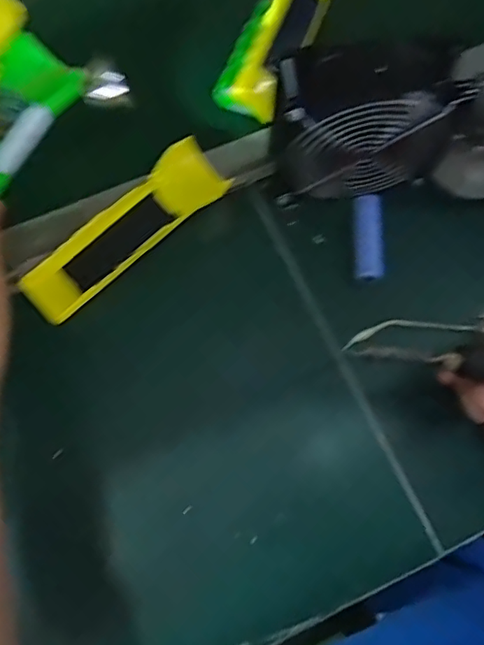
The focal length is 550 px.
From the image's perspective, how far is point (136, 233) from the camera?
1.346 feet

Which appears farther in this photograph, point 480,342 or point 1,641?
point 480,342

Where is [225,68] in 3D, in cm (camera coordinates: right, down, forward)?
(-1.4, -20.9, 45.2)

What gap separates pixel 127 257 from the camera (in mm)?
396

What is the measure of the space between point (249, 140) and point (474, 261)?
206 millimetres

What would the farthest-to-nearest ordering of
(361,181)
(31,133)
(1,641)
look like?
(361,181) > (31,133) > (1,641)

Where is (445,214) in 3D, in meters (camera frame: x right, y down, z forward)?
(0.160, -0.085, 0.433)

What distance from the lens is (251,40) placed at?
1.429ft

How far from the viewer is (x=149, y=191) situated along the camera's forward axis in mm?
411

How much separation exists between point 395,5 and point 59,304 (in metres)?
0.614

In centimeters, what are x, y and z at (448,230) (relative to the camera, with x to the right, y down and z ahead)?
(16.5, -7.4, 44.0)

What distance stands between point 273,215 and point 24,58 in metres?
0.198

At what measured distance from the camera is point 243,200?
1.374 ft

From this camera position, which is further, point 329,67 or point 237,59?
point 237,59

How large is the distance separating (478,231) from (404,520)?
22.5 centimetres

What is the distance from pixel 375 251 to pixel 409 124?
0.095 metres

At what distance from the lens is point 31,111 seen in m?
0.348

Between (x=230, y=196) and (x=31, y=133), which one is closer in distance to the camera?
(x=31, y=133)

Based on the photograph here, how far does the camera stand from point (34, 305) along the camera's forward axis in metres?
0.392

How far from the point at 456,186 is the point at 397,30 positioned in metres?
0.445

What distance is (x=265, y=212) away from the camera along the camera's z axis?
16.55 inches

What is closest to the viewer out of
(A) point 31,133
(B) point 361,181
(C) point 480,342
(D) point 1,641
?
(D) point 1,641

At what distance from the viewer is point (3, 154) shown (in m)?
0.350
